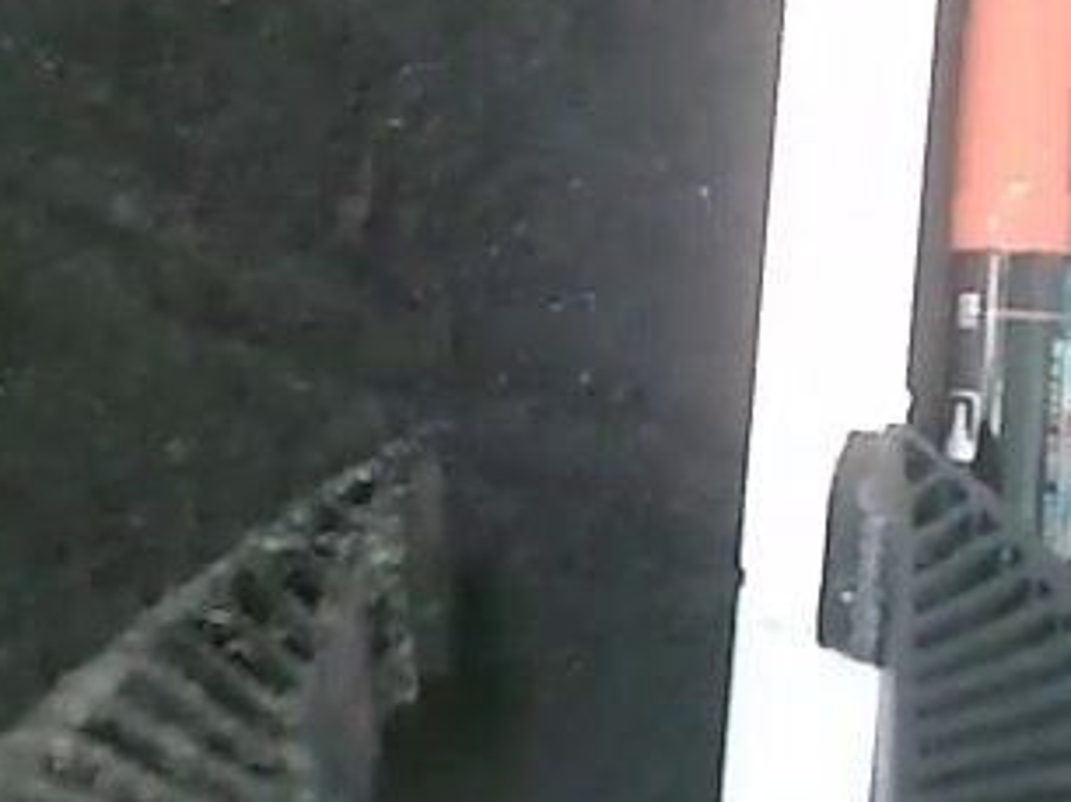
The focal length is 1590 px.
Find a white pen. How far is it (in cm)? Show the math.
Pixel: (848, 103)
Endpoints: (755, 376), (908, 388)
Size in the image = √((908 - 755)² + (388 - 376)²) = 153 px
Real size ≈ 1.3 cm
Distance from the camera = focal length × real size / size in the image = 1590 × 1.3 / 153 = 13.5 cm
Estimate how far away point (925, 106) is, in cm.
13.7
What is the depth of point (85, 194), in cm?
13.3
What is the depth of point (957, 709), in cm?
9.9
